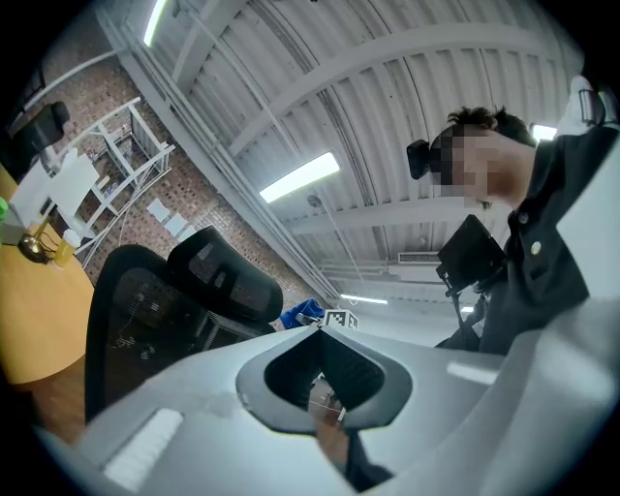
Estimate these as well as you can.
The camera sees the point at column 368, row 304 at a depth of 4084 millimetres.
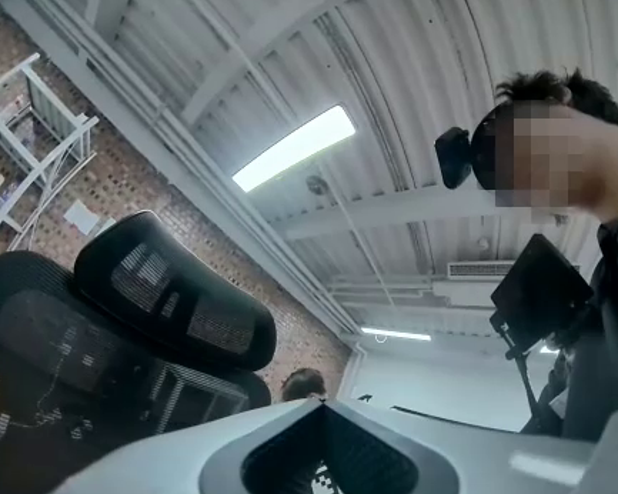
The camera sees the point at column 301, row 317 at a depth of 3501 millimetres.
